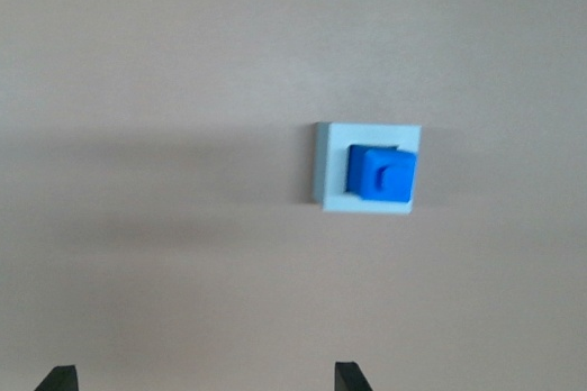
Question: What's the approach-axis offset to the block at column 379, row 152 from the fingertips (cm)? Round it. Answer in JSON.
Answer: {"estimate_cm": 25}

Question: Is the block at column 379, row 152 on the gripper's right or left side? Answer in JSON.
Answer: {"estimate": "right"}

